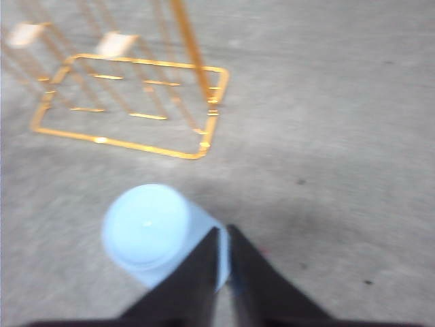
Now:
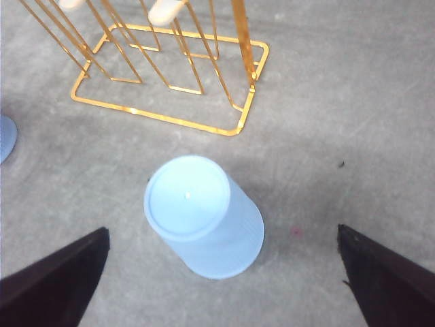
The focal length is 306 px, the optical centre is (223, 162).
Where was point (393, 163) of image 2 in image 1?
[348, 177]
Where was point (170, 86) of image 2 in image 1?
[132, 113]
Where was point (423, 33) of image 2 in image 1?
[368, 54]
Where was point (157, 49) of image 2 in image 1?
[118, 77]
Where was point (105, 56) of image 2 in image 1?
[66, 86]
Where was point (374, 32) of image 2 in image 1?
[323, 55]
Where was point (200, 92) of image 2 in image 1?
[162, 117]
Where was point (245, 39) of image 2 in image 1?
[200, 66]
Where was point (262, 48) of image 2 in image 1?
[220, 73]
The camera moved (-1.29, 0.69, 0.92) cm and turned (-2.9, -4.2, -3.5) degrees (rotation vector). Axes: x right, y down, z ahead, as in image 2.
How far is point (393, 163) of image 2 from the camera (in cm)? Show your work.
In image 1: (348, 177)
Lens distortion: small
Corrected for the turn = (348, 177) rotated by (2.9, 4.2, 3.5) degrees = (374, 170)
Parallax in x = 374 - 393 = -19 px
Pixels from centre = 374 - 223 = 151 px
Depth = (focal length × move right - pixels from centre × move ahead) / parallax = (306 × (-1.29) - 151 × 0.92) / (-19) = (-394.74 - 138.92) / (-19) = -533.66 / (-19) = 28.1 cm
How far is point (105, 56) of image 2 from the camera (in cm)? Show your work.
In image 1: (66, 86)
Lens distortion: small
Corrected for the turn = (66, 86) rotated by (2.9, 4.2, 3.5) degrees = (97, 64)
Parallax in x = 97 - 105 = -8 px, too small to triangulate
Depth ≈ 41.6 cm
